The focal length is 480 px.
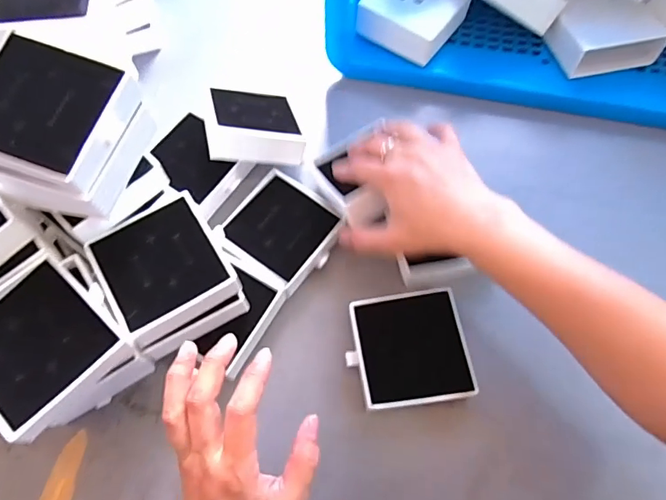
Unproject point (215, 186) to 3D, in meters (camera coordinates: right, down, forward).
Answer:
(-0.116, -0.062, 0.461)

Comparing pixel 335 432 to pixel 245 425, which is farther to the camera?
pixel 335 432

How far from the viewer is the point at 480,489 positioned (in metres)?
0.39

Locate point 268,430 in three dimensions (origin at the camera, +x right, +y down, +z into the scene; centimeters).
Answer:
(-5.6, 15.4, 40.9)

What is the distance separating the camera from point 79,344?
1.032 feet

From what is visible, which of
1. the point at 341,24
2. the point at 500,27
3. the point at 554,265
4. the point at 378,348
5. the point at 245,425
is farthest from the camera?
the point at 500,27

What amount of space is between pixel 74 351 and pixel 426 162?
288mm

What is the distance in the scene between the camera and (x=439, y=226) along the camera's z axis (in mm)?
363

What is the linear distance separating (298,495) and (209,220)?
264 millimetres

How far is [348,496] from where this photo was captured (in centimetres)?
39.1

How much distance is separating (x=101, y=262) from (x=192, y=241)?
0.07 m

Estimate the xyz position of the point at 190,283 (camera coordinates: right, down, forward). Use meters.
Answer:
(-0.107, 0.025, 0.353)

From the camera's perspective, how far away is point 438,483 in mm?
392

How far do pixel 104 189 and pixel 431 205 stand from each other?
0.24 m

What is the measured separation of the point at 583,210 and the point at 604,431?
0.32 metres

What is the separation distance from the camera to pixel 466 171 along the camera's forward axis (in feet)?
1.24

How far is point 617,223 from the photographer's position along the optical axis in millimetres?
609

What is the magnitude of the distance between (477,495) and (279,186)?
0.31 meters

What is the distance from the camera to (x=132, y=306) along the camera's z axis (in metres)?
0.34

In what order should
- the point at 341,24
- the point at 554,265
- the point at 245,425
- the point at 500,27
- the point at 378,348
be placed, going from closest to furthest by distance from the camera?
the point at 245,425 → the point at 554,265 → the point at 378,348 → the point at 341,24 → the point at 500,27

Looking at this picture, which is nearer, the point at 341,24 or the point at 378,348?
the point at 378,348

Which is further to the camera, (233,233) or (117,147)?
(233,233)

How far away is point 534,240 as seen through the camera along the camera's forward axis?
333 mm
